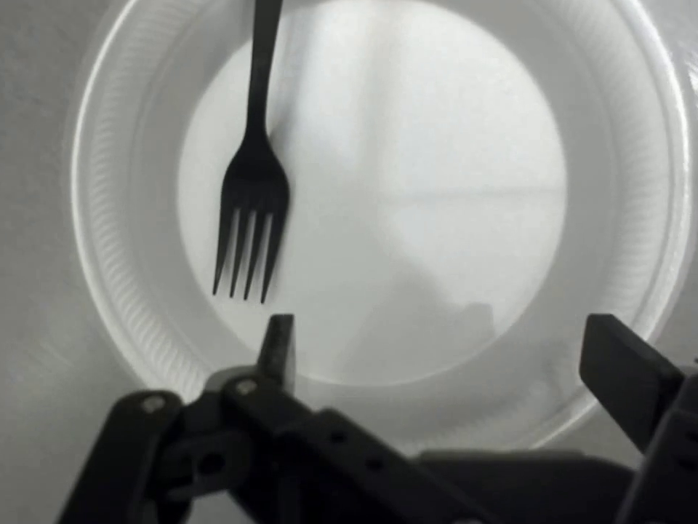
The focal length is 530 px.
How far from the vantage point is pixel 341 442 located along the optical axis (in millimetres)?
91

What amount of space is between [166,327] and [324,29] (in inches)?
5.16

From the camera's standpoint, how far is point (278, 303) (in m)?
0.22

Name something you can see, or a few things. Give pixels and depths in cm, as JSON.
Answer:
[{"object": "plate", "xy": [374, 291], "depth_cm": 21.6}, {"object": "black fork", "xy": [256, 156], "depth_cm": 20.6}]

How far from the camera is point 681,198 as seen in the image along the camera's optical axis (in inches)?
6.94

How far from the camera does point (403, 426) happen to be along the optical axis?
0.21 m

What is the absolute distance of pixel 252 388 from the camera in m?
0.11

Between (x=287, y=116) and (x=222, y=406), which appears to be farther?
(x=287, y=116)

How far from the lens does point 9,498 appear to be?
248 millimetres

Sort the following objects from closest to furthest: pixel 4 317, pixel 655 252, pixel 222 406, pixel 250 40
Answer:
pixel 222 406
pixel 655 252
pixel 250 40
pixel 4 317

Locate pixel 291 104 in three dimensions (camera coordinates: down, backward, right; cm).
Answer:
(-6.2, -21.1, -2.3)

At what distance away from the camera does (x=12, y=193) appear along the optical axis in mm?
228

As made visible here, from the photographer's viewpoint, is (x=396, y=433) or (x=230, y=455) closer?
(x=230, y=455)

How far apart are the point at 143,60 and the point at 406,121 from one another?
0.336 feet

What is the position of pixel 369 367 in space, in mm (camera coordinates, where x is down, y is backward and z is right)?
(43, -219, 8)

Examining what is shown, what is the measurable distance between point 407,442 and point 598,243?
0.336ft

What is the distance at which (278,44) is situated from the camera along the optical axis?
0.21 metres

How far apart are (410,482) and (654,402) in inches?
3.10
